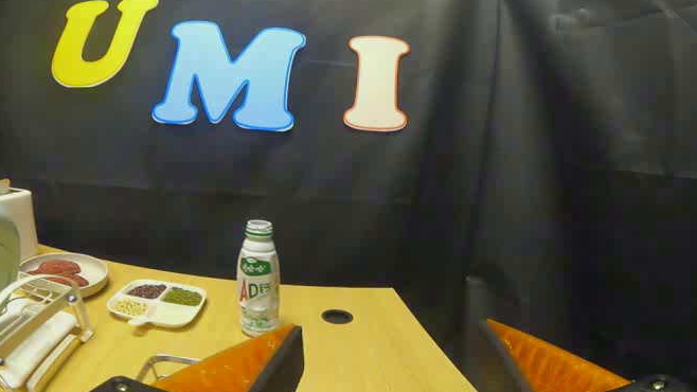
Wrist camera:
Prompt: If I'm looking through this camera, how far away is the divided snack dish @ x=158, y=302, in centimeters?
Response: roughly 48.8 cm

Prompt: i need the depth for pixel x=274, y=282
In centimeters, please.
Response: roughly 47.8 cm

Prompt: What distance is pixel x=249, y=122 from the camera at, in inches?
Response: roughly 31.5 in

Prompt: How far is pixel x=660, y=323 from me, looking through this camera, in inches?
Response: roughly 14.4 in

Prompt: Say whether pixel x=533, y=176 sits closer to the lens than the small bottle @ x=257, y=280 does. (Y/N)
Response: N

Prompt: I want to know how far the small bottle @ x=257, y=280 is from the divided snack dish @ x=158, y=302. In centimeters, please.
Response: roughly 20.6 cm

